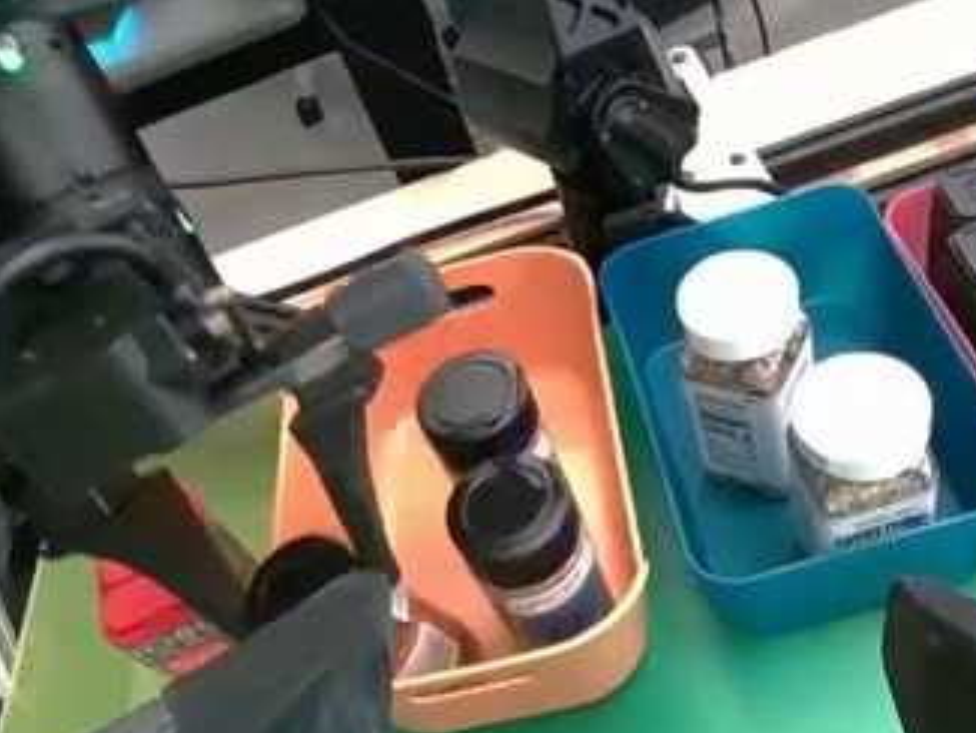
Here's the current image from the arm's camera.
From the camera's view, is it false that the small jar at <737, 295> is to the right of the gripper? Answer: No.
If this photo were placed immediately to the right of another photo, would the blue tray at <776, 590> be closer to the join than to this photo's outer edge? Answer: No.
